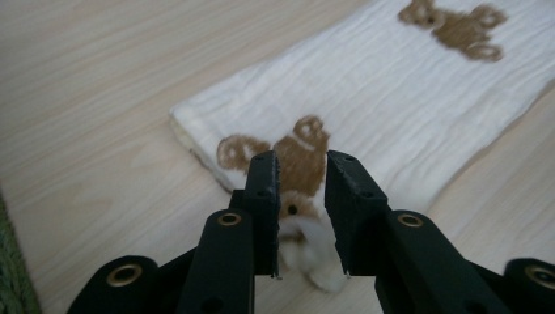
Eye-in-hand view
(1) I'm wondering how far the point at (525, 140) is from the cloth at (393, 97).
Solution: roughly 8.0 centimetres
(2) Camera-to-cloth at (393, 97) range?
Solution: roughly 18.6 centimetres
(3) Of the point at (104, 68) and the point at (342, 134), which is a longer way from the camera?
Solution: the point at (104, 68)
